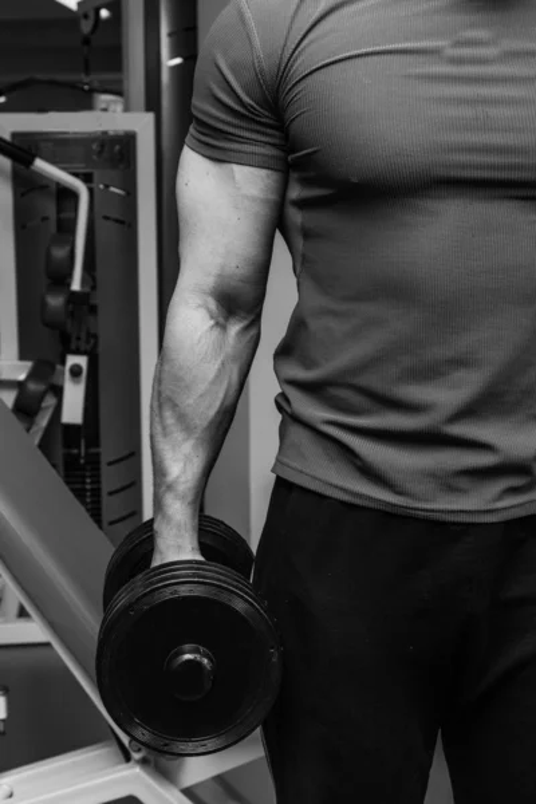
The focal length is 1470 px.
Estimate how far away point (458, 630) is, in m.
1.490
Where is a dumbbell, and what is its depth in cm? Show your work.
Location: (185, 646)
Opposite edges: (196, 753), (201, 515)
Apparent size = sqrt((201 - 196)^2 + (753 - 515)^2) = 238 px
Real size: about 25.0 cm
Distance from the camera = focal length * real size / apparent size = 1470 * 25.0 / 238 = 154.4 cm
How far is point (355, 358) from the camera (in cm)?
147.7
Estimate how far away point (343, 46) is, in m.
1.443
